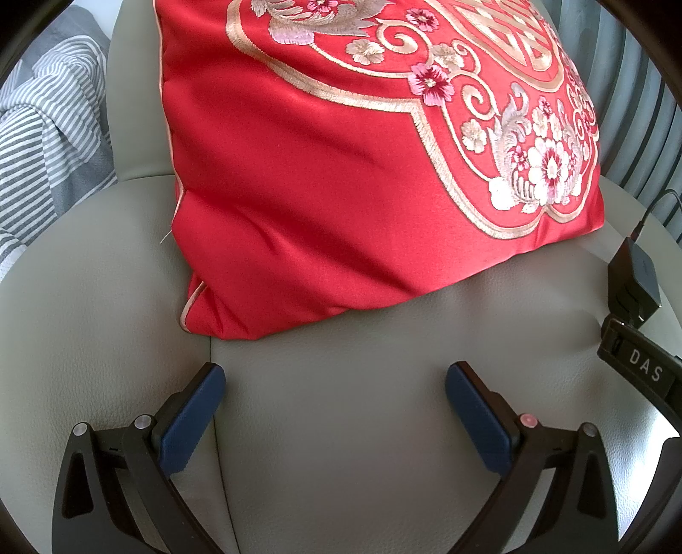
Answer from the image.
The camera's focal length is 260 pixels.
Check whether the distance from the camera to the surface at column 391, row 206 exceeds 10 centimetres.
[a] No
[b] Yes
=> a
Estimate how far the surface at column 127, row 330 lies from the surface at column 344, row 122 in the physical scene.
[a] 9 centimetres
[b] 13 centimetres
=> b
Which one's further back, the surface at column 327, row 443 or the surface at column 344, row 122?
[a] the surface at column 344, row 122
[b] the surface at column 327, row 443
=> b
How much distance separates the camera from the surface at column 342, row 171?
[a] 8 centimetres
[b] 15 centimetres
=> a
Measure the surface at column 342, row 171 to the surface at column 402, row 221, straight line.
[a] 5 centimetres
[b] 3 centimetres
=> b
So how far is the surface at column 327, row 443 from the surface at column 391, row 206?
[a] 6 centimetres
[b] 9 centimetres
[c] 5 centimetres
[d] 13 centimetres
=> b
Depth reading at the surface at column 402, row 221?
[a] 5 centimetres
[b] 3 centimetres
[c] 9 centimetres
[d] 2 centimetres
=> c
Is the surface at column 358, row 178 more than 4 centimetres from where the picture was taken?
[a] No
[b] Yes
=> b
